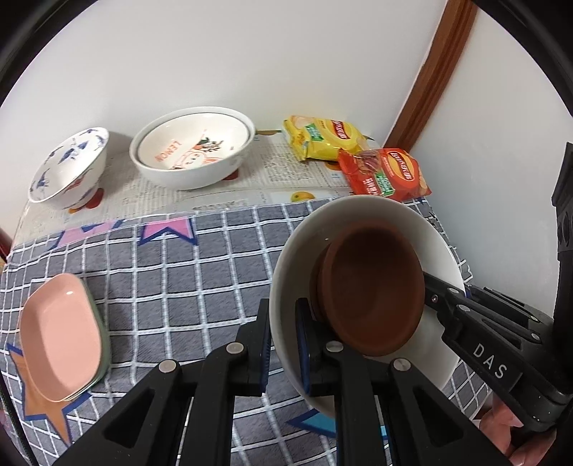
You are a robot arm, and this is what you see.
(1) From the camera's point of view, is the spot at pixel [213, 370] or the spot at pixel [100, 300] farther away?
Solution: spot at pixel [100, 300]
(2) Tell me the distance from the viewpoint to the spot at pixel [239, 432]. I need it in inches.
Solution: 5.8
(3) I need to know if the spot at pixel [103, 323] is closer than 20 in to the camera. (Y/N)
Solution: Y
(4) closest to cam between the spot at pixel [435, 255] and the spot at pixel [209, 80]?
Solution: spot at pixel [435, 255]
